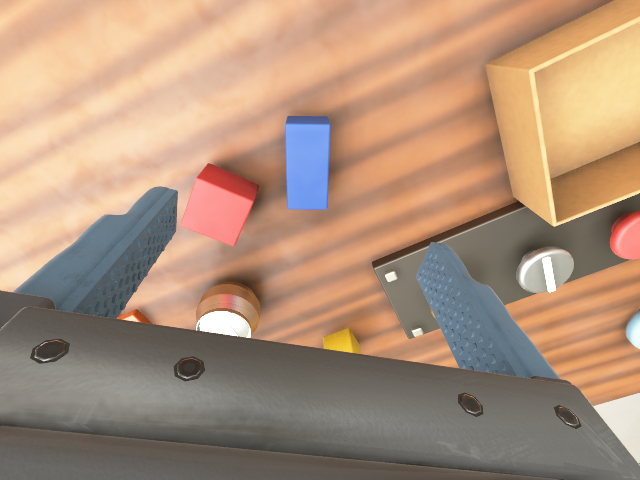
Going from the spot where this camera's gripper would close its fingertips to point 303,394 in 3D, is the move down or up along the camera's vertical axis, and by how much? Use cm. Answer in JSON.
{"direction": "down", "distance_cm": 2.7}

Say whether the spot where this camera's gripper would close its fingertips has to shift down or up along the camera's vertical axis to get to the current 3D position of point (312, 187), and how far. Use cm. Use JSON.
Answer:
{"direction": "up", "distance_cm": 3.6}

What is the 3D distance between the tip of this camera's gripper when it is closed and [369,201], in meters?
0.143

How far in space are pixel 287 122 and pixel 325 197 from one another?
5.8 cm

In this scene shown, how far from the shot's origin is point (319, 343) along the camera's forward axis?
14.34 inches

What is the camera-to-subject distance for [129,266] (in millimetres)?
102

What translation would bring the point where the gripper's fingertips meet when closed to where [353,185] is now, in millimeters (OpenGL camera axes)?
(33, 42, -124)

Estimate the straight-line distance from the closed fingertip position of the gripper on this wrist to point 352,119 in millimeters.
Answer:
134

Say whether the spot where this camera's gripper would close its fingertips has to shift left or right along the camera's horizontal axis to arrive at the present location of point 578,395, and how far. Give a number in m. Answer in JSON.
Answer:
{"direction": "right", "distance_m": 0.060}

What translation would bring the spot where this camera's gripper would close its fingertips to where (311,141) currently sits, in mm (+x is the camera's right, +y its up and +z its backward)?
(0, 64, -77)

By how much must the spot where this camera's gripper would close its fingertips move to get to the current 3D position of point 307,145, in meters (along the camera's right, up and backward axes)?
(-0.003, 0.062, -0.079)

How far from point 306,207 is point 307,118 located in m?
0.062

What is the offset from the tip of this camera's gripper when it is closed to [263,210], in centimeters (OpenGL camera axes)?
(-4.1, 2.3, -13.2)

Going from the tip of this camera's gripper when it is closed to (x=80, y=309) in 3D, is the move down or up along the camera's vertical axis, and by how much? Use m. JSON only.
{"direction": "down", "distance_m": 0.018}

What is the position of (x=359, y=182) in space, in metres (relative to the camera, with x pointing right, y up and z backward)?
(0.032, 0.046, -0.276)

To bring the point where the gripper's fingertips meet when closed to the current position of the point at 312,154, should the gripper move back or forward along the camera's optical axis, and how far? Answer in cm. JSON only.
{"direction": "forward", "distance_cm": 8.2}

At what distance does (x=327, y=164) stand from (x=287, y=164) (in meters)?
0.028

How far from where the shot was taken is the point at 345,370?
0.207 ft

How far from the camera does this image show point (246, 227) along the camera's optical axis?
29.2cm

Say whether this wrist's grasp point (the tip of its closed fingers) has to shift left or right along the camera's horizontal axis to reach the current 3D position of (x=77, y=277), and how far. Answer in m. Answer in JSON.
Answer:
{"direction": "left", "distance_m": 0.053}
